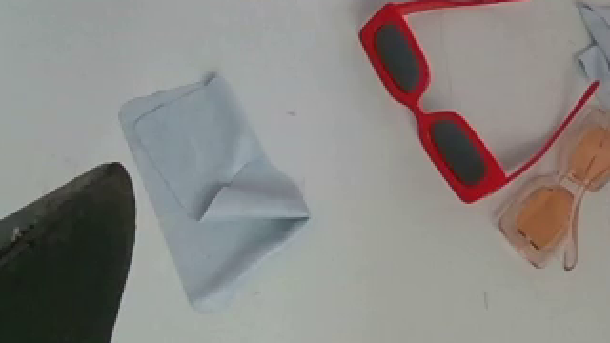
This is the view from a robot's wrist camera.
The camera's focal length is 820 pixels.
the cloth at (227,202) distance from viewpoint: 487 millimeters
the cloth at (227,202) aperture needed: 76 millimeters
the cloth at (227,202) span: 120 millimeters
